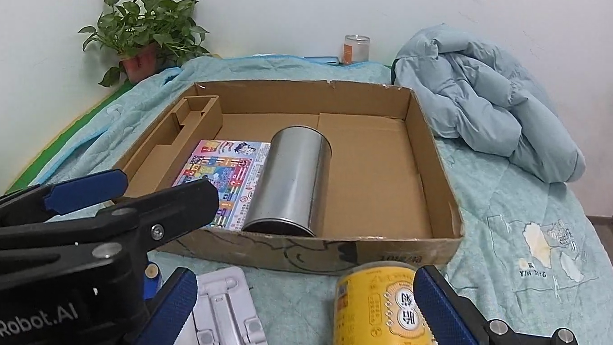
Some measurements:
What's the distance to the colourful game box from the camera position?
[1] 37.1 centimetres [2] 22.8 centimetres
1

The silver tin width?
[1] 7.3 centimetres [2] 3.3 centimetres
1

What's the distance from my viewpoint to the cardboard tray?
[1] 17.1 centimetres [2] 35.5 centimetres [3] 8.2 centimetres
2

The cardboard tray at (389, 204) to the colourful game box at (231, 166), how far?
[1] 21.9 centimetres [2] 38.1 centimetres [3] 66.4 centimetres [4] 115.6 centimetres
1

